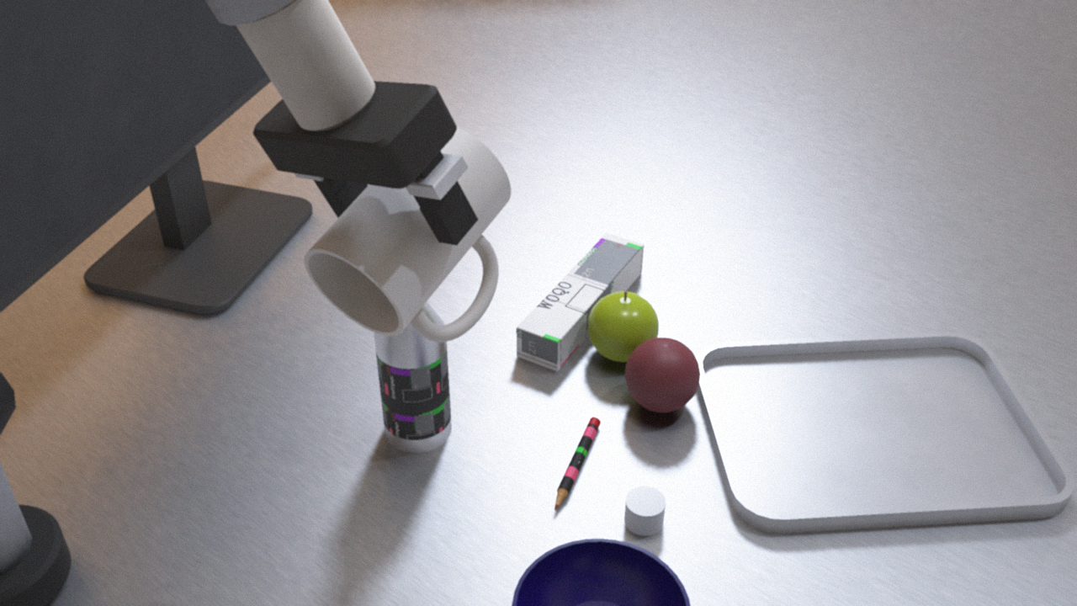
Input: Is the camera more than 20 inches away from the pen seen at (577, 460)?
Output: Yep.
Input: What's the distance to the bottle seen at (414, 388) from the camera position? (in inches) No need to be exact.
Output: About 35 inches.
Input: The cap seen at (644, 510) or the box seen at (577, 300), farther from camera?
Output: The box.
Input: Work out how far the spot at pixel (245, 149) is from the camera's viewpoint. (in inches) No need to be exact.
Output: About 53 inches.
Input: How much more distant than the spot at pixel (92, 231) is the spot at pixel (225, 254)? (in inches) No need to be exact.
Output: About 6 inches.
